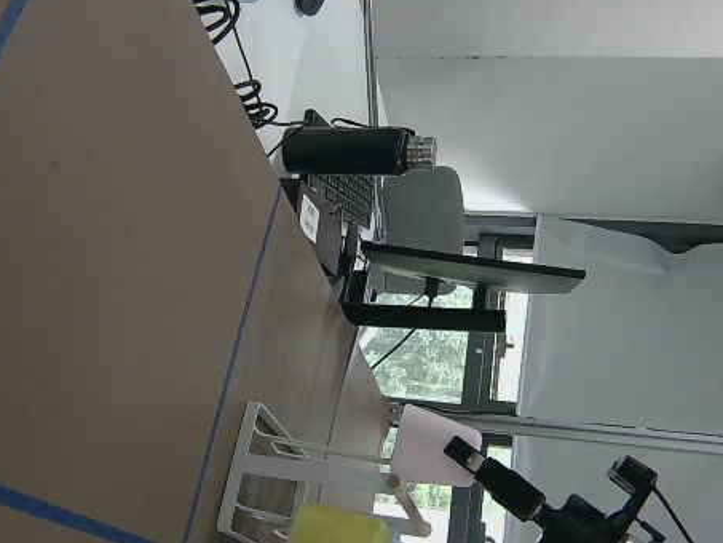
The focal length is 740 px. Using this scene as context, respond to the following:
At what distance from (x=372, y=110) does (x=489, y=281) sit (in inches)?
24.35

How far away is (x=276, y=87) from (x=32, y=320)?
715 mm

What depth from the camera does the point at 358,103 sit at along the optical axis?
1.527 m

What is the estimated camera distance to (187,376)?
640 millimetres

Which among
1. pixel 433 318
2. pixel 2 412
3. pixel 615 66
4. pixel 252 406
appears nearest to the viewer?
pixel 2 412

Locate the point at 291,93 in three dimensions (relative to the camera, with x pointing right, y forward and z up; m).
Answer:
(-0.108, 1.148, 0.274)

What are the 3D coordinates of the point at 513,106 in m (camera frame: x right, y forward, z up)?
(0.514, 2.520, 0.560)

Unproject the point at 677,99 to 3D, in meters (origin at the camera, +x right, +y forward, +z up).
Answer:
(1.012, 2.374, 0.550)

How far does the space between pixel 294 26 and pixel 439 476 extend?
731 mm

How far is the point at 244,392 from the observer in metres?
0.765

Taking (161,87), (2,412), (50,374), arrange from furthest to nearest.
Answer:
(161,87), (50,374), (2,412)

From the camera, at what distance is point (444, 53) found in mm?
2354

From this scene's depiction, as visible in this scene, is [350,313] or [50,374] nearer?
[50,374]

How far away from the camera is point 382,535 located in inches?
27.58

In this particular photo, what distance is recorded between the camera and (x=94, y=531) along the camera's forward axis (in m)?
0.516

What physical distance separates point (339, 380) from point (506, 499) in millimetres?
486

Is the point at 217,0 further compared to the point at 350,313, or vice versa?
the point at 350,313

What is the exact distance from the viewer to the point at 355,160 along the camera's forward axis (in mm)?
1099

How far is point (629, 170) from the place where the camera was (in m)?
2.740

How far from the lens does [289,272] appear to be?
88.0 centimetres

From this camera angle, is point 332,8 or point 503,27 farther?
point 503,27

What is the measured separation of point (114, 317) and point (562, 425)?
109.1 centimetres

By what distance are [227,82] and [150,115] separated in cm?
14.3
